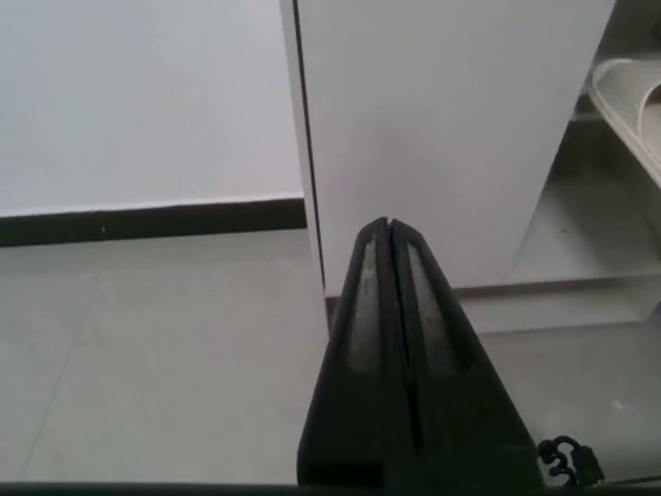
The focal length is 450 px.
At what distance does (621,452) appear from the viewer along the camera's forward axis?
0.63 meters

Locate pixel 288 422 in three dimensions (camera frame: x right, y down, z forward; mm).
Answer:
(-64, 263, 673)

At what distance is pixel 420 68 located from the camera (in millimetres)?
399

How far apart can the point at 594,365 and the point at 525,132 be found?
0.48 meters

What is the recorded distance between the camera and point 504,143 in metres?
0.46

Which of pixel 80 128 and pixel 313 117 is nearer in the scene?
pixel 313 117

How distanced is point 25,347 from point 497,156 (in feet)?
2.62

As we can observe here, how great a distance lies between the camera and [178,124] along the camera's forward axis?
0.74 meters

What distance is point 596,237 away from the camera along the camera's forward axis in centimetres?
68.7

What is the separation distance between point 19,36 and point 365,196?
548mm

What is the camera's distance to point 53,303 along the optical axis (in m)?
0.82

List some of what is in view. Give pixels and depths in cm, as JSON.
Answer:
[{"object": "floor", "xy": [119, 360], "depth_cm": 74.6}]

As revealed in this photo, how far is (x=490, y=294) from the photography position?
76.6 cm

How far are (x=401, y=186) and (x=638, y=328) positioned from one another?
57.8cm

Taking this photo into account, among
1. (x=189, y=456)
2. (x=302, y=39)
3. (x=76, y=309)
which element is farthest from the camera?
(x=76, y=309)

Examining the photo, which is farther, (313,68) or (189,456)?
(189,456)

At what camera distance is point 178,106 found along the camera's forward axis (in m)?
0.72

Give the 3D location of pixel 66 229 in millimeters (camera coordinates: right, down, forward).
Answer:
(-500, -35, 867)
